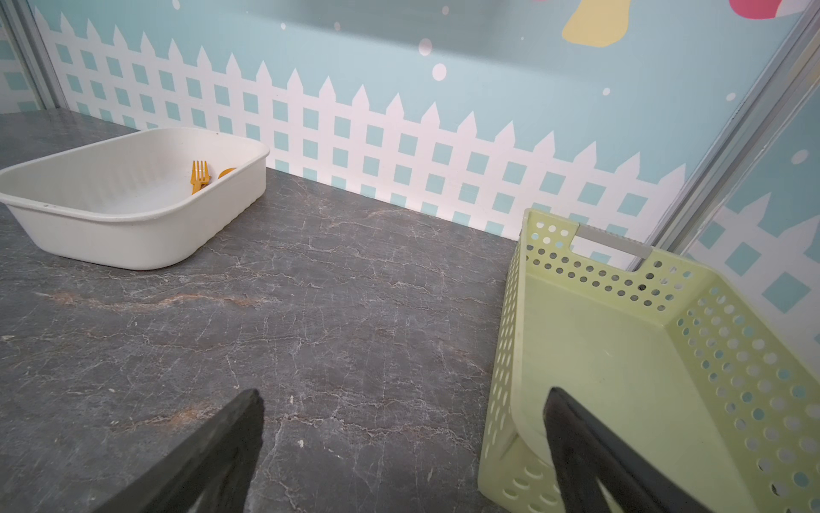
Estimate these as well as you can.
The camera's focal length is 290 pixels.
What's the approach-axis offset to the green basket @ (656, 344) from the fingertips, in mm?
175 mm or so.
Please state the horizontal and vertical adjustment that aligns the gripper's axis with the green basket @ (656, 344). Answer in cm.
The gripper should go 28.7 cm to the right and 14.9 cm down.
